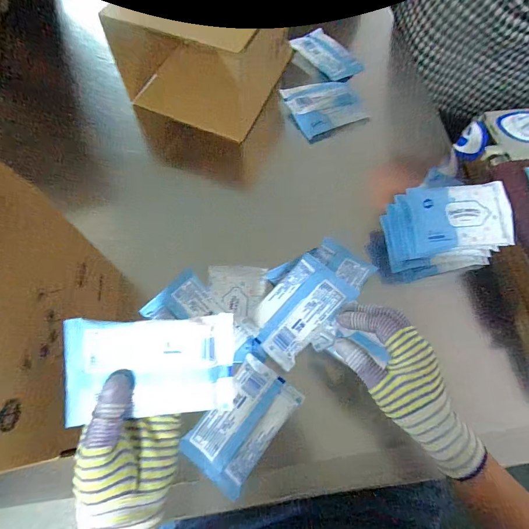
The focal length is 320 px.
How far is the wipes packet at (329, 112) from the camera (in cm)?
59.1
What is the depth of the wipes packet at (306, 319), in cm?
41.1
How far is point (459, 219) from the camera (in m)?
0.409
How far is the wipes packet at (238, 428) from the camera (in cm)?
37.8
